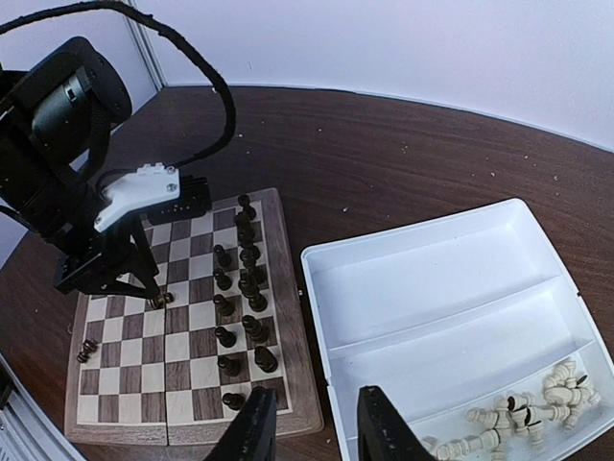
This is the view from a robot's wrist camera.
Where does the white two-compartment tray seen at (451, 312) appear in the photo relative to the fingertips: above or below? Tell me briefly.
The white two-compartment tray seen at (451, 312) appears above the fingertips in the photo.
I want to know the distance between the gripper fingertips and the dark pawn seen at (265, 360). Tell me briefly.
17.3cm, roughly.
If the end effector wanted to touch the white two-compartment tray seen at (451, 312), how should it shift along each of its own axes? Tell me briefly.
Move the gripper 14.0cm right, 11.4cm down and 18.2cm forward.
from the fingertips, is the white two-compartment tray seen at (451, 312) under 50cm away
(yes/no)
yes
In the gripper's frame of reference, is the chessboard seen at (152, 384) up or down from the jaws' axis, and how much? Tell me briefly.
Move 16.3cm down.
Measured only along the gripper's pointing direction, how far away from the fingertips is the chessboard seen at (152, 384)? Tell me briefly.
The chessboard is 12.2cm ahead.
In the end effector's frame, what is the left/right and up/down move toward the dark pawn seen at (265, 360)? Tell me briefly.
It's 4.0cm left and 11.3cm down.
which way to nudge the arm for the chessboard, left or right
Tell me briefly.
For the chessboard, it's left.
